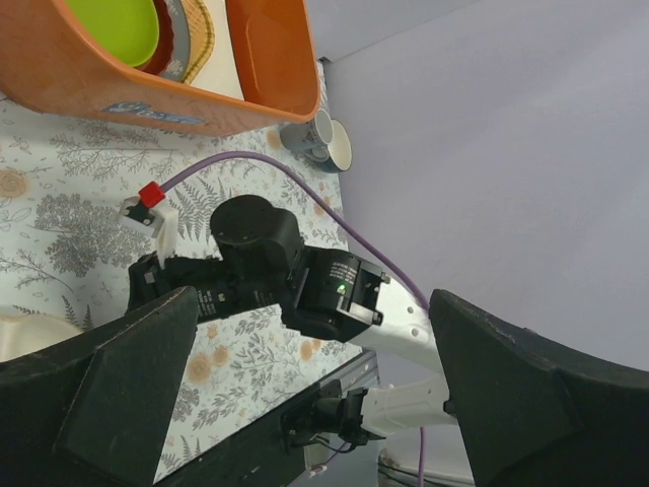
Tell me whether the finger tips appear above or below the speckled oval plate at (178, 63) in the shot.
below
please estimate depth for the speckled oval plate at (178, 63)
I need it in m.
0.475
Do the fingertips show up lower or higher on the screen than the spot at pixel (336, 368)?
higher
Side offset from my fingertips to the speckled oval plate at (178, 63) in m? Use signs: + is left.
0.167
